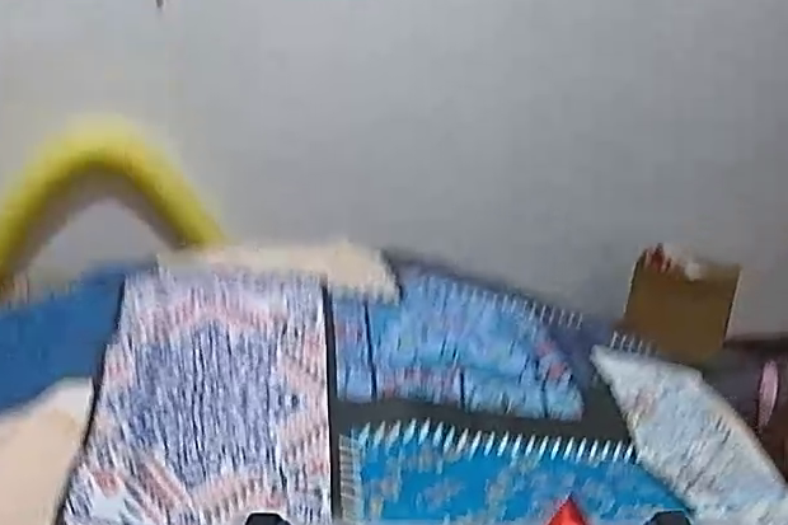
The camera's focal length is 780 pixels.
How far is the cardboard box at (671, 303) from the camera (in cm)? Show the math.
Real span ~ 19.9 cm
Endpoints: (629, 292), (730, 319)
Span in pixels = sqrt((730 - 629)**2 + (319 - 292)**2) = 105 px
Depth = focal length * real span / span in pixels = 780 * 19.9 / 105 = 147.8 cm
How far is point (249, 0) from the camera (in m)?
1.169
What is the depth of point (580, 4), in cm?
135.9
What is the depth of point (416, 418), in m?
0.529
